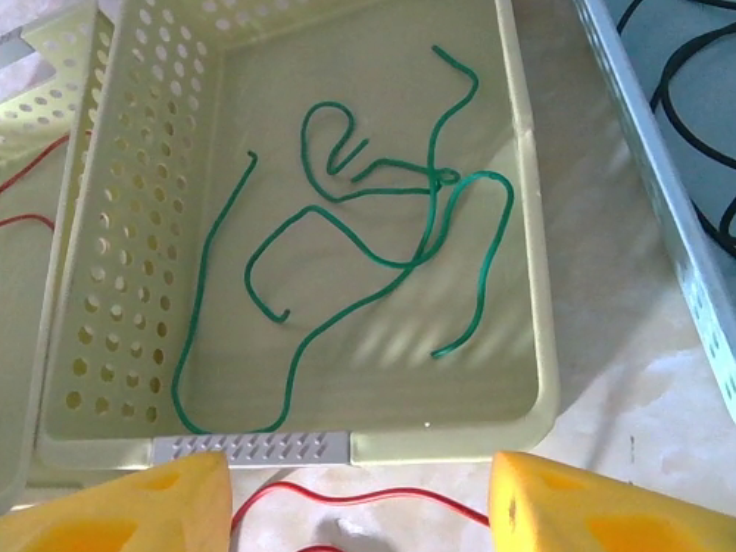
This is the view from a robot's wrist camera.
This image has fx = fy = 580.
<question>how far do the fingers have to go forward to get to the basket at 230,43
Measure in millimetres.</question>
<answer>351 millimetres in the pointing direction.</answer>
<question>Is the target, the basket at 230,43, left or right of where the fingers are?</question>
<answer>Left.</answer>
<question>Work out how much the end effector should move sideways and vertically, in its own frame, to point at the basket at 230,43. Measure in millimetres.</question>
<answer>Shift 85 millimetres to the left and 36 millimetres up.</answer>
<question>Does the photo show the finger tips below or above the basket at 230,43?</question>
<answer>In the photo, the finger tips are below the basket at 230,43.</answer>
